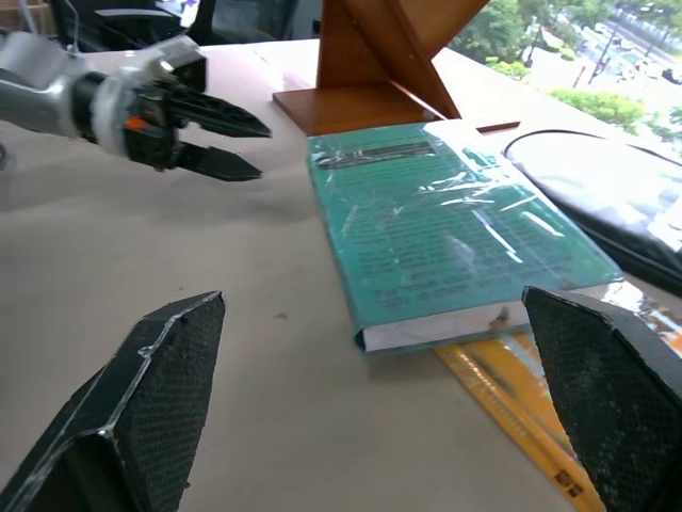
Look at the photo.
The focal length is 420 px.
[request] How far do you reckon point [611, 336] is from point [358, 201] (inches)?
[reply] about 10.0 inches
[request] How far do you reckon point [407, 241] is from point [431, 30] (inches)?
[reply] about 10.5 inches
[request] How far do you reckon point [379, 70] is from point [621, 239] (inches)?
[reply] about 15.2 inches
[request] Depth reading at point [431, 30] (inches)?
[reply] about 16.6 inches
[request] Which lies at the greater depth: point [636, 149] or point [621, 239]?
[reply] point [636, 149]
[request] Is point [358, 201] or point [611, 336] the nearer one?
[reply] point [611, 336]
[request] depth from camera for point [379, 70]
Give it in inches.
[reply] about 23.1 inches
